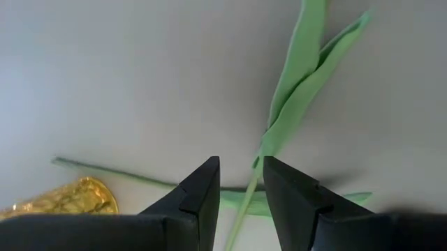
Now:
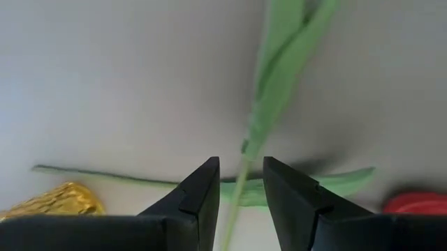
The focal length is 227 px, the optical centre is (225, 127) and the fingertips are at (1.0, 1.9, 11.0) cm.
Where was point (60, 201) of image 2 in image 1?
[80, 194]
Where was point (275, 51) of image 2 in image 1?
[293, 84]
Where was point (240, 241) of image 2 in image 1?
[244, 246]
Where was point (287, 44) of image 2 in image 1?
[304, 79]
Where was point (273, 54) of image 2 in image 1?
[291, 86]
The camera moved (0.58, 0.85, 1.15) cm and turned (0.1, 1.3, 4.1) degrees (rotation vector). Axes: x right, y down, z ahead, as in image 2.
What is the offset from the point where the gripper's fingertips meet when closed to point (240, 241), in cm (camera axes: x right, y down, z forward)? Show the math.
In image 1: (244, 246)
Lens distortion: small
With the camera's turn undone = (244, 246) rotated by (-0.1, -1.3, -4.1) degrees = (247, 245)
Shift in x = 247 - 240 = 7 px, too small to triangulate
Depth by eye: about 16.2 cm
Right of the camera = (x - centre x) * depth / focal length = (240 - 225) * 16.2 / 227 = 1.1 cm
Down from the camera = (y - centre y) * depth / focal length = (241 - 127) * 16.2 / 227 = 8.1 cm
From the fingertips = (right, down, depth) - fingertips = (1.1, 8.1, 16.2) - (1.0, 1.9, 11.0) = (0.1, 6.2, 5.2) cm
Between the fingers? no
